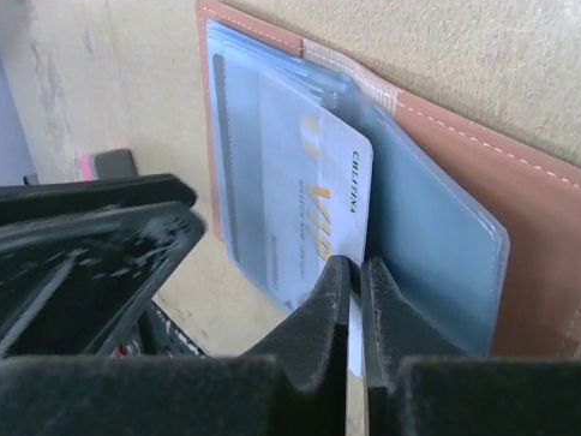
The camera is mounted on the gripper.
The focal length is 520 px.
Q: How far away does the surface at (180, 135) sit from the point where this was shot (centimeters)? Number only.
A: 25.4
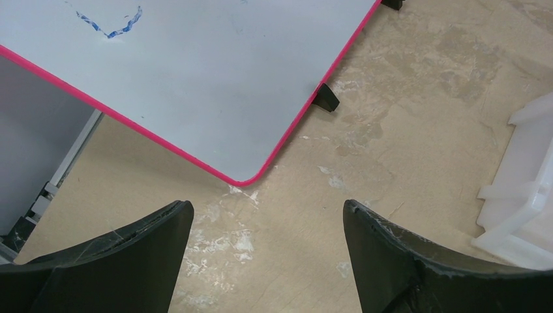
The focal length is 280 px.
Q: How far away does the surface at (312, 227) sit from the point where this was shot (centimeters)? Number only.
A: 30.4
